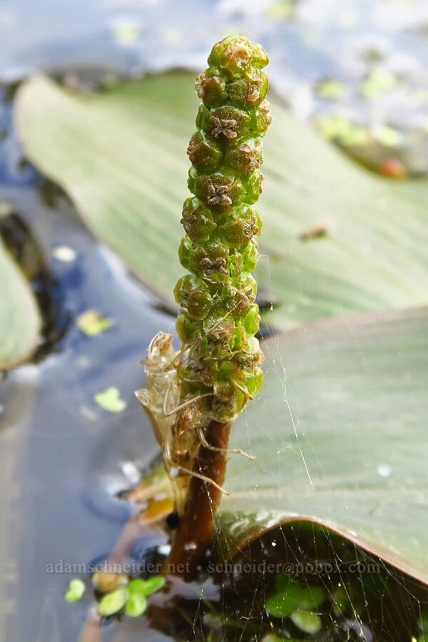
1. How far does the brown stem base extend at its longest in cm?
1.4
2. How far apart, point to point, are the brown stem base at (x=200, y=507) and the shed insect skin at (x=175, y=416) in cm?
1.0
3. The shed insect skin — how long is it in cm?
1.5
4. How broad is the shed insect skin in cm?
0.6
